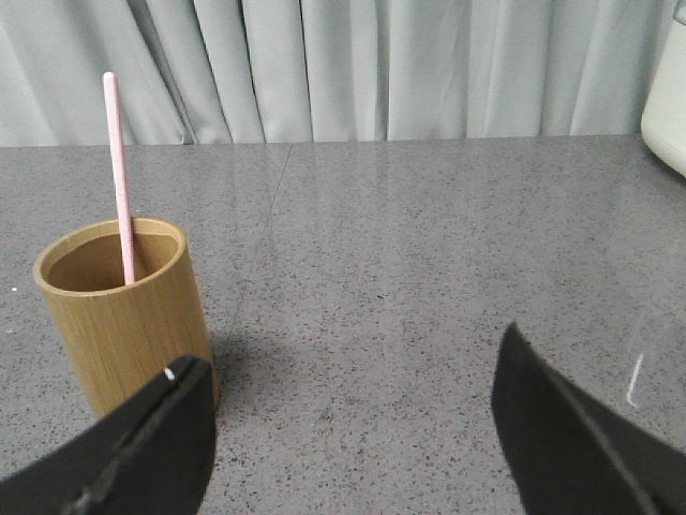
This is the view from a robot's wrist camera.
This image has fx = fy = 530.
From where this photo was taken, how far away is point (363, 490) (centimeters)? Leave out the unit. Answer: 31.3
From where this photo was taken, how far away is point (601, 359) (centimeters)? Leave out the unit. Answer: 39.3
From where this photo was taken, how far away is point (430, 216) (centimeters)? Leave out the unit. Answer: 57.9
From where this photo was taken, how far away is point (393, 186) (centimeters)? Leave out the unit. Answer: 64.5
From where this photo was taken, how far away is point (176, 464) (centimeters)? Leave out the unit. Answer: 9.5
From where this photo was taken, how far away is point (375, 410) (centimeters)? Leave out the unit. Answer: 36.2
